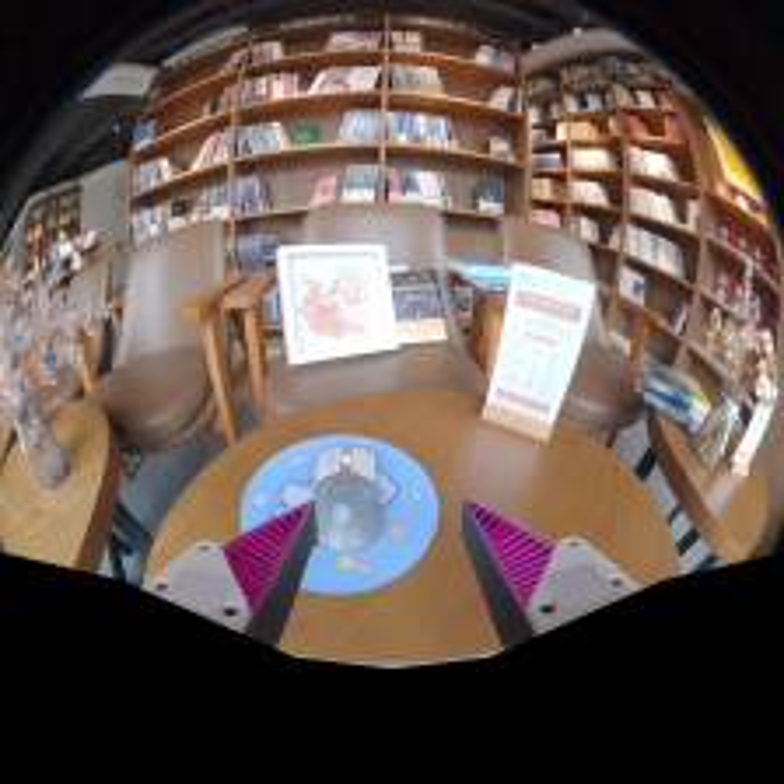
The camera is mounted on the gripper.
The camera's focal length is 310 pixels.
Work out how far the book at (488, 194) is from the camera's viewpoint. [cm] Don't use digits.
one hundred fifty-six centimetres

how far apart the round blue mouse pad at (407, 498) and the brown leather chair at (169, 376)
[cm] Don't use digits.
seventy-three centimetres

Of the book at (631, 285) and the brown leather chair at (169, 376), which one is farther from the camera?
the book

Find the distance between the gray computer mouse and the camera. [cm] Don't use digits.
twenty-four centimetres

